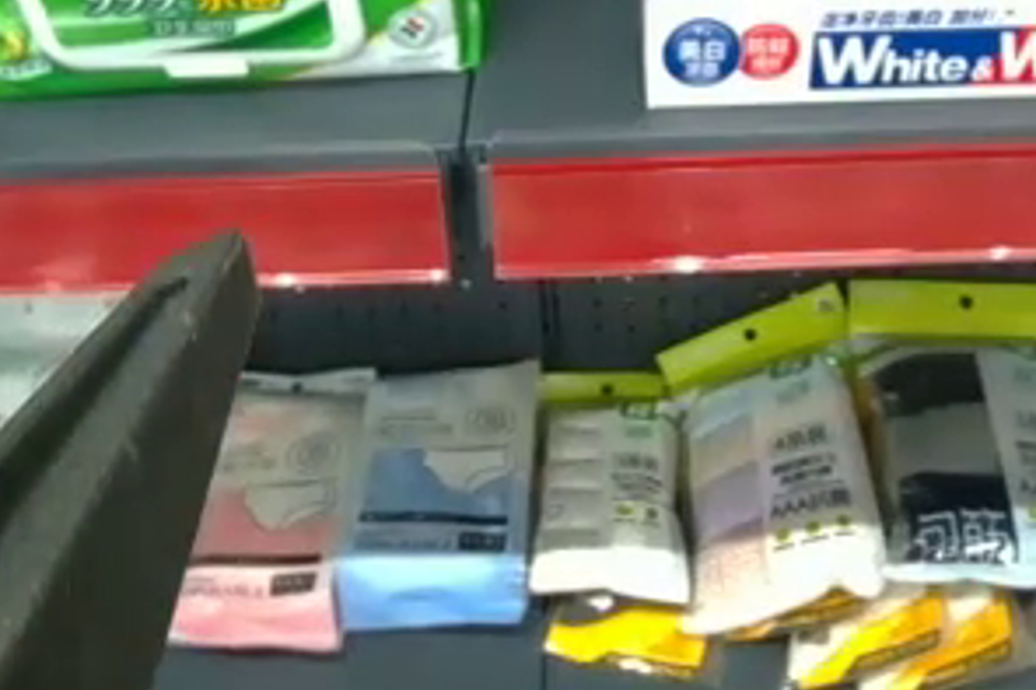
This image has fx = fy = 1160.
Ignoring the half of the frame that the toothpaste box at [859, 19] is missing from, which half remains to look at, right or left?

right

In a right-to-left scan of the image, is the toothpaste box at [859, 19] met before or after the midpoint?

before

